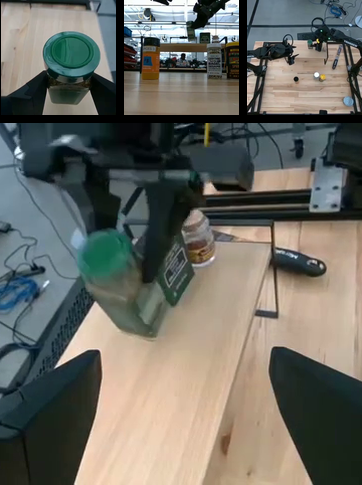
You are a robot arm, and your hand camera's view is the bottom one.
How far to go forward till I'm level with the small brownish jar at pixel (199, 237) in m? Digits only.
0.287

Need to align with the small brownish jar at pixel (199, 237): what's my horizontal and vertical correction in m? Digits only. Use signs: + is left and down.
(-0.034, -0.002)

